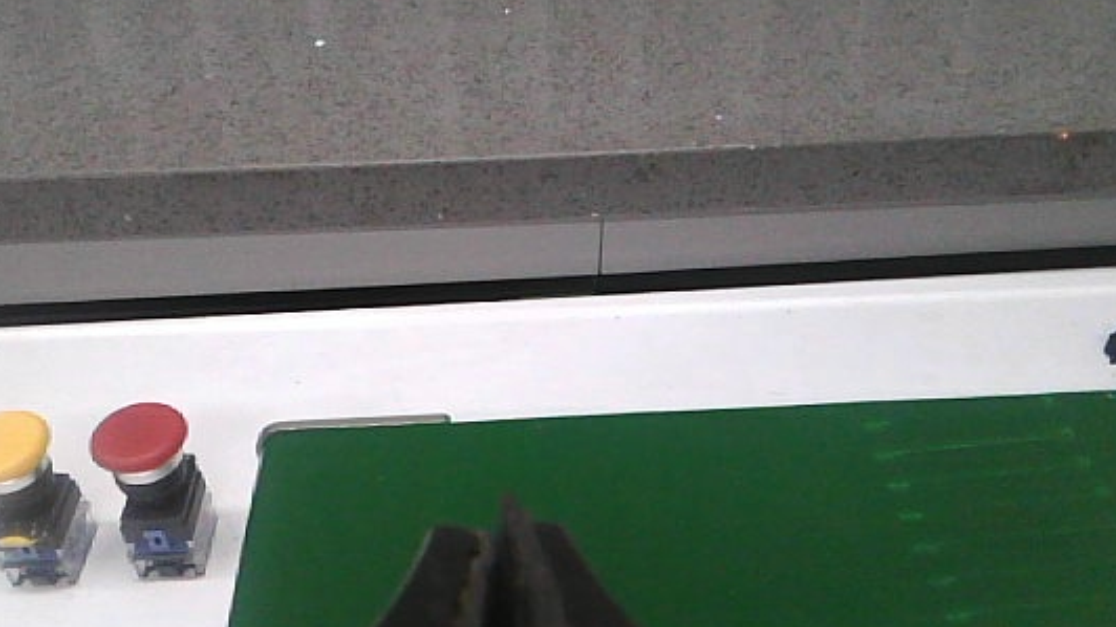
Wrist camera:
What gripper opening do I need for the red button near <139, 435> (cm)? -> I'd put it at 3.7 centimetres.
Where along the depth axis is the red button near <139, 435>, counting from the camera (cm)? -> Estimated at 42.0 centimetres.
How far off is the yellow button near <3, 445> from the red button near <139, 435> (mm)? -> Just about 54 millimetres.
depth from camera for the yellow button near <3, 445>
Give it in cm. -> Its depth is about 41.7 centimetres.
